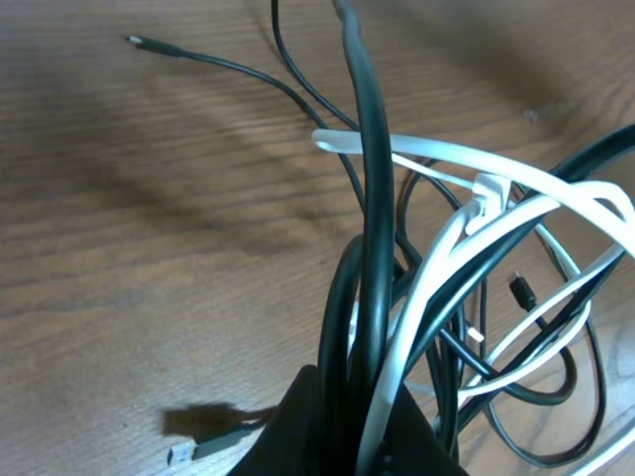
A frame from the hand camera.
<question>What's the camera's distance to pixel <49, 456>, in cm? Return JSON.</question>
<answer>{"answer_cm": 22.1}</answer>
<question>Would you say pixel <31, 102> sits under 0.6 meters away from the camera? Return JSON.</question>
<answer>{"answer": true}</answer>
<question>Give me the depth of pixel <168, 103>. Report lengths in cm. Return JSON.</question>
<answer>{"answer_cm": 28.2}</answer>
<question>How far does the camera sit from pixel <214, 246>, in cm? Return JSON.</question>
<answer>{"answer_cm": 27.3}</answer>
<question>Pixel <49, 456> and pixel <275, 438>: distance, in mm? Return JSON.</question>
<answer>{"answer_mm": 217}</answer>
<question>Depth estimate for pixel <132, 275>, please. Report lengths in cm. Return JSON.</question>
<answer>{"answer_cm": 25.3}</answer>
